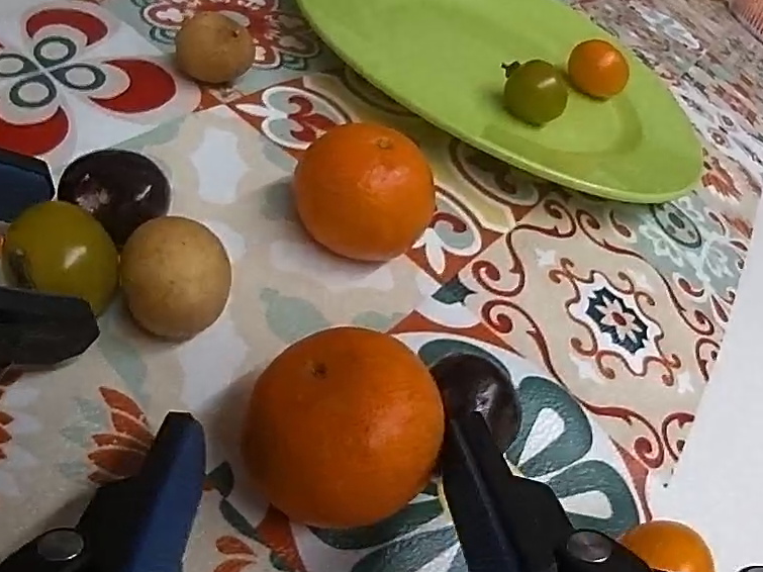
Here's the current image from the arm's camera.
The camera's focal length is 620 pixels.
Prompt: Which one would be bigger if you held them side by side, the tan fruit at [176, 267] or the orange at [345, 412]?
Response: The orange

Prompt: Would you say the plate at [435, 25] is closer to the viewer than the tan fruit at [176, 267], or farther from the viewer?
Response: Farther

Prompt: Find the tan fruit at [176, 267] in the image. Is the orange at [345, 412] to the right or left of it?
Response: Right

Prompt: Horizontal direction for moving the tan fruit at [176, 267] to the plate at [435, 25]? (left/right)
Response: Right

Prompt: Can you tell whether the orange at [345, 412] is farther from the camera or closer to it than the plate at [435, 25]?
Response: Closer

